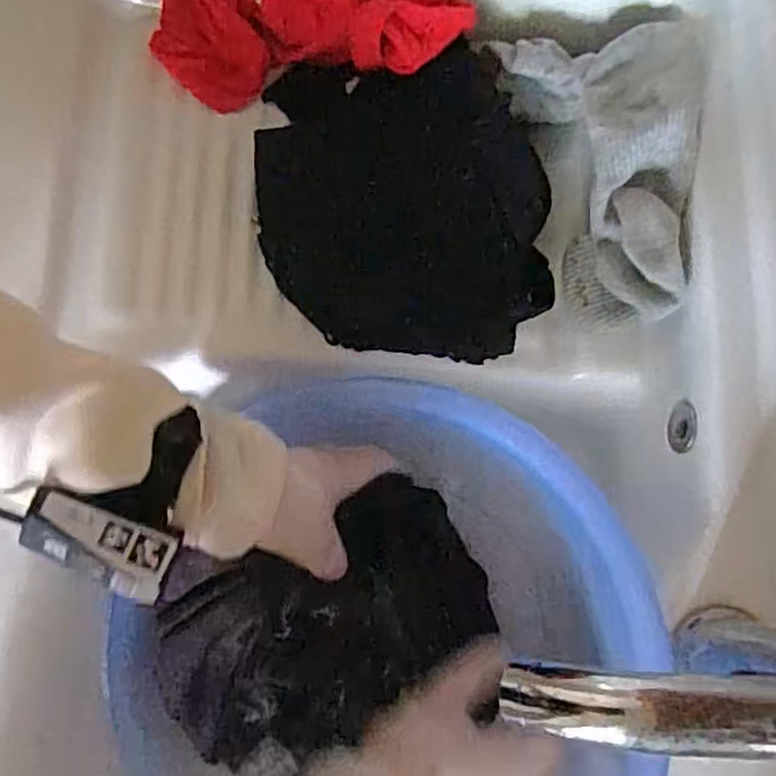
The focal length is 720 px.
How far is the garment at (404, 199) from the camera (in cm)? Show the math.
Edge pixels: (461, 36), (461, 361)
Real span ~ 20.7 cm
Span in pixels = 361 - 36 = 325 px
Distance from the camera = focal length * real span / span in pixels = 720 * 20.7 / 325 = 45.9 cm
